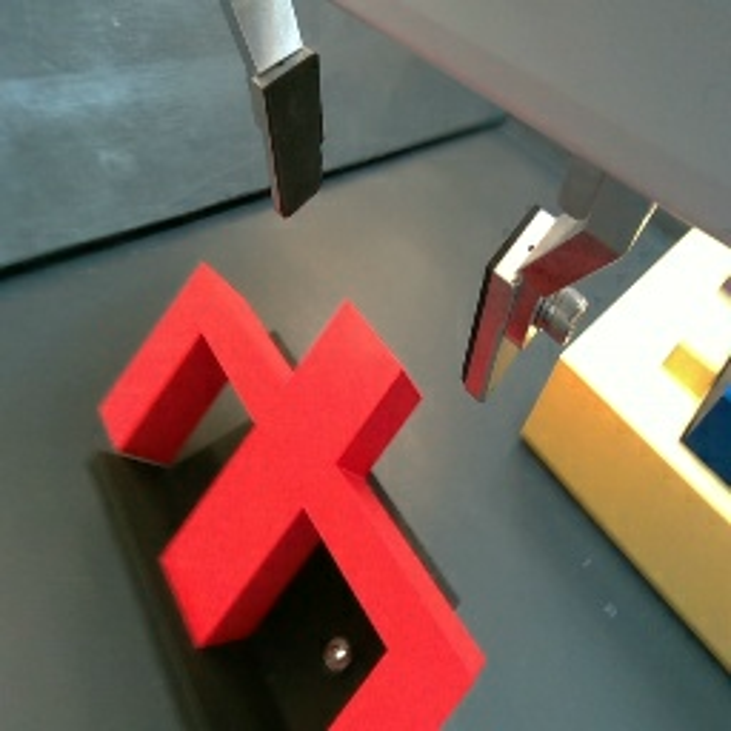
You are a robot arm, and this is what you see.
Estimate how far from the lens pixel (589, 521) is. I need it in cm.

about 24.5 centimetres

How far is pixel (669, 598) from pixel (392, 329)? I need it in cm.

about 18.8 centimetres

Please report the distance between the lens and pixel (392, 329). I need it in cm.

about 30.1 centimetres

Depth reading at pixel (415, 75)? I need it in cm.

about 44.8 centimetres

How far does the camera sit from pixel (261, 615)? I need it in cm.

about 17.1 centimetres

